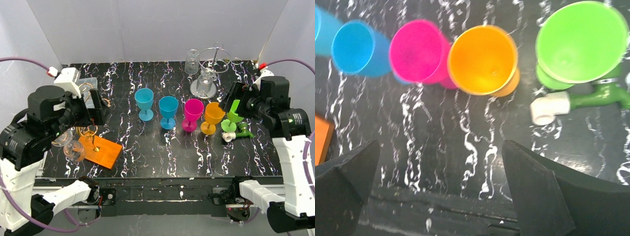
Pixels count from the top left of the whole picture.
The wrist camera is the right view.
How far from the camera would you say the green plastic goblet at pixel 582,41 is (meters)? No need to be exact.

0.23 meters

The green plastic goblet at pixel 582,41, left or right of the fingertips, and how much (meters)? No need to be exact.

Right: 0.16 meters

